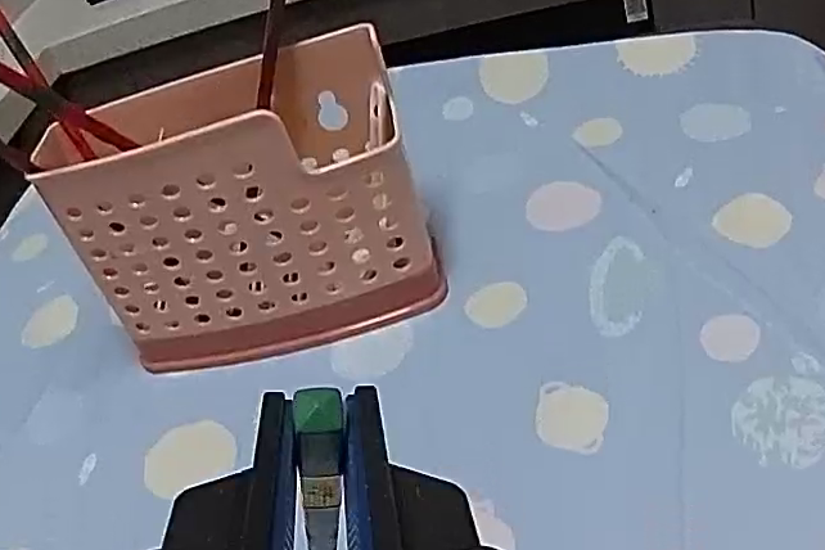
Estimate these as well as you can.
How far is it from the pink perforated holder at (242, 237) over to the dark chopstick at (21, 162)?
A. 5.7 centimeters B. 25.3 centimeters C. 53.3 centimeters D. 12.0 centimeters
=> D
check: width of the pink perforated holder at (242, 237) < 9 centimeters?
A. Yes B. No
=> B
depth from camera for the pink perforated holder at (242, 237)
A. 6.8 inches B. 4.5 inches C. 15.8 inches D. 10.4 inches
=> C
